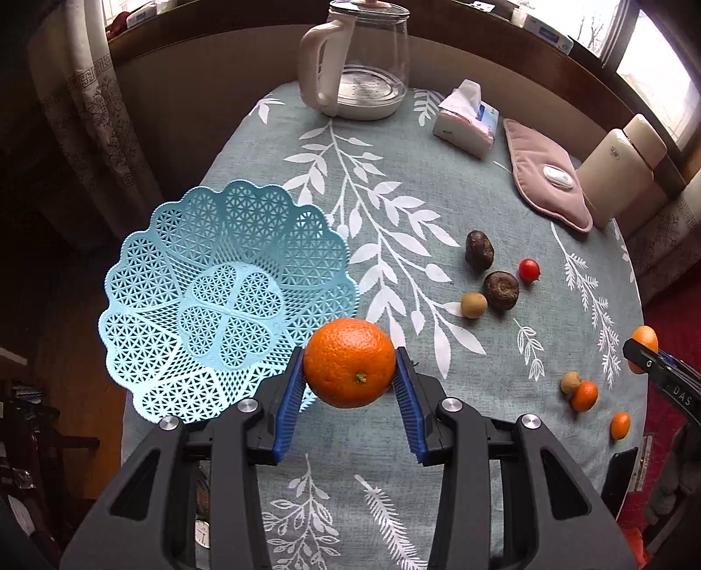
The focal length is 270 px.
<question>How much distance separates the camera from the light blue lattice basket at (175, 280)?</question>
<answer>Approximately 21.7 cm.</answer>
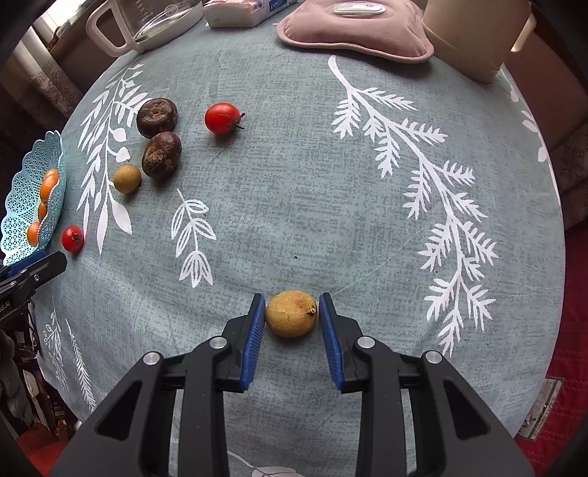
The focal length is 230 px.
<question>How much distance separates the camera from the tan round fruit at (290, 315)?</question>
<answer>Approximately 11.3 cm.</answer>
